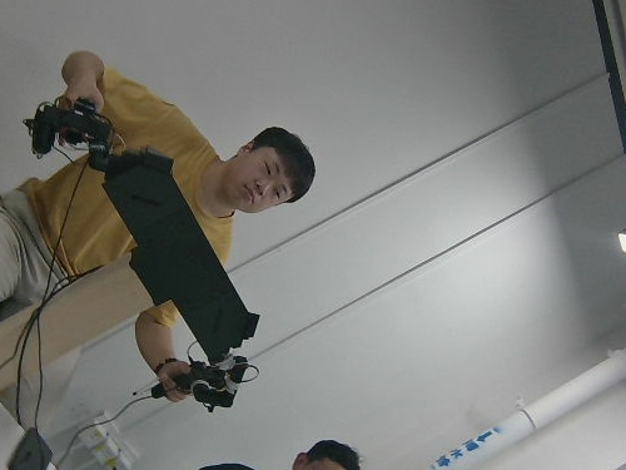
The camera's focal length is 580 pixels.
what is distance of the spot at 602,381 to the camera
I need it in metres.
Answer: About 2.768 metres from the camera.
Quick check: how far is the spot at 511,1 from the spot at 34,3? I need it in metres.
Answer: They're about 1.904 metres apart.
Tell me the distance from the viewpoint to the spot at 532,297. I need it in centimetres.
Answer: Roughly 296.9 centimetres.
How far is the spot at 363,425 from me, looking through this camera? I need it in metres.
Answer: Roughly 2.860 metres.
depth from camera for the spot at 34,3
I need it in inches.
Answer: I'd say 80.0 inches.
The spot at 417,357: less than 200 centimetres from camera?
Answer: nope
